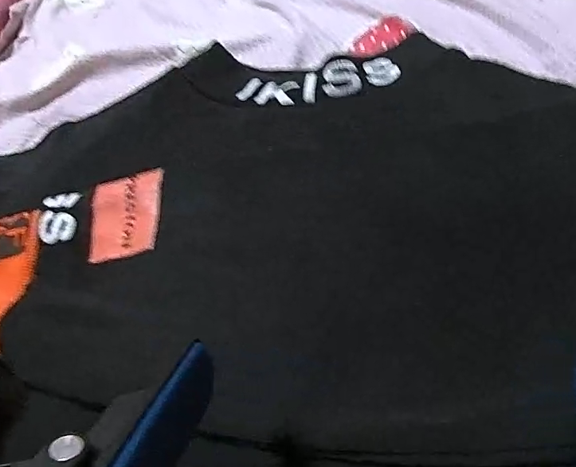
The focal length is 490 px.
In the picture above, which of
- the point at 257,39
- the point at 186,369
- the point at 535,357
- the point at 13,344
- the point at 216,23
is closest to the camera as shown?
the point at 186,369

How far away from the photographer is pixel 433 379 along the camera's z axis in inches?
5.77

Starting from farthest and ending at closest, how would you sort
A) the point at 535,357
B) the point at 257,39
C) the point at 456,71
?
the point at 257,39 > the point at 456,71 > the point at 535,357

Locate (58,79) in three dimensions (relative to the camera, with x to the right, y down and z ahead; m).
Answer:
(-0.197, -0.123, 0.362)

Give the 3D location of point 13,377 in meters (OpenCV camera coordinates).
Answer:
(-0.135, 0.068, 0.201)

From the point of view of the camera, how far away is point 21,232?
24.9 cm

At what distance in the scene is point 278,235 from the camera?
0.656 feet

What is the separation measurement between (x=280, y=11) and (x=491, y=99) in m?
0.209

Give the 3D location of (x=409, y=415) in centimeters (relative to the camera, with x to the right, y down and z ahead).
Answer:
(3.6, 5.8, 14.2)

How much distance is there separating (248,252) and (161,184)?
7.0cm

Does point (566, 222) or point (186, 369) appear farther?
point (566, 222)

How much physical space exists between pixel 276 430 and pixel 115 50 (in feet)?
1.054

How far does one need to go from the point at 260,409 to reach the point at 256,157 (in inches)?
4.81

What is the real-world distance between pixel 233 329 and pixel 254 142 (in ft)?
0.340

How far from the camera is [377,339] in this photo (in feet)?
0.527

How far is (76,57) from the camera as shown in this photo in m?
0.385

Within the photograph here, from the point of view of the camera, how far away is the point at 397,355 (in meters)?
0.155

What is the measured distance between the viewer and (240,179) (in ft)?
0.745

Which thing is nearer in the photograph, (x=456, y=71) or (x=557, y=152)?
(x=557, y=152)

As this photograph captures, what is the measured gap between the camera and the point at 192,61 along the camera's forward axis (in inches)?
11.64

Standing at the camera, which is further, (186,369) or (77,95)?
(77,95)

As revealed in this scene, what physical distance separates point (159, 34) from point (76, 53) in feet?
0.299

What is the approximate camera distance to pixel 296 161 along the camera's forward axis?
225 millimetres
